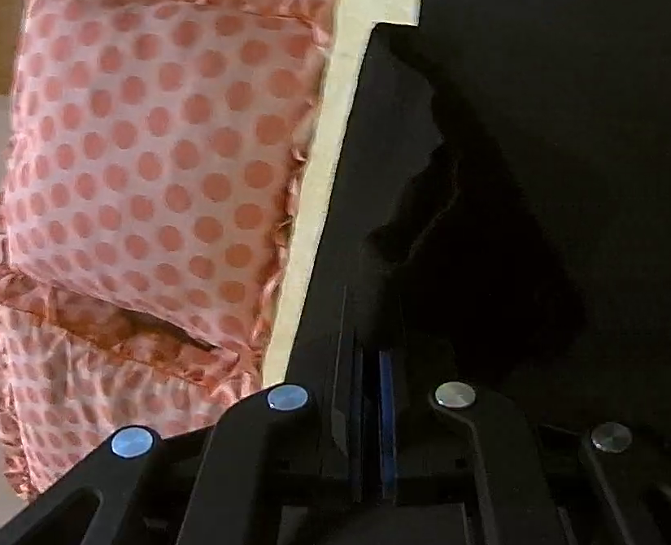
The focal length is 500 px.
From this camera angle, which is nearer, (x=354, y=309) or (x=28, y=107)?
(x=354, y=309)

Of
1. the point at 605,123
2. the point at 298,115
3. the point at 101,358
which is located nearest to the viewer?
the point at 605,123

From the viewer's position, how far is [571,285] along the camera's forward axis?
0.341 ft

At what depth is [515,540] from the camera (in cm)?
5.4

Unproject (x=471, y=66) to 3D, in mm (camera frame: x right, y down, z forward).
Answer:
(42, -62, 141)

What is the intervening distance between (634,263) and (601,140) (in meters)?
0.028

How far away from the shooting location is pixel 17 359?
63.9 centimetres

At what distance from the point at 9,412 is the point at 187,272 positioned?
0.526 meters

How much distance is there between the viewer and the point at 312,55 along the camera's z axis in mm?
432

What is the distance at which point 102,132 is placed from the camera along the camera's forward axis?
0.462m

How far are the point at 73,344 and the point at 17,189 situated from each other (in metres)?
0.225

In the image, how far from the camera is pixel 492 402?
8.1cm

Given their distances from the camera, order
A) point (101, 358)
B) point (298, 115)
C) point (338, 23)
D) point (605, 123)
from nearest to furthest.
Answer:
point (605, 123) → point (338, 23) → point (298, 115) → point (101, 358)

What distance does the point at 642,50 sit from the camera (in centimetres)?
7.7

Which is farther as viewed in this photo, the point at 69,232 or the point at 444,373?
the point at 69,232

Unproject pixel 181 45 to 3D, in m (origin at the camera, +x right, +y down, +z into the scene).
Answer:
(-0.151, -0.209, 0.431)

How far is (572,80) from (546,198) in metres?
0.029

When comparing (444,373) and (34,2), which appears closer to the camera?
(444,373)

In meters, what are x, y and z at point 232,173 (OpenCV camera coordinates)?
(-0.099, -0.092, 0.468)

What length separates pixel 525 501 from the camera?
6.0 cm

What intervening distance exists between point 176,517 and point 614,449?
7.0cm

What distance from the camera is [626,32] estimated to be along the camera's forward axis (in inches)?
3.16

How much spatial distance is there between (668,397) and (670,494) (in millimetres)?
25
